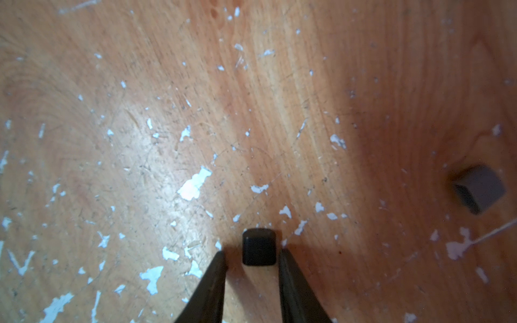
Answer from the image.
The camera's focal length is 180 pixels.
narrower than 0.03 m, the small dark USB cover? Reply YES or NO. -> YES
Say the depth of the small dark USB cover. -> 0.093 m
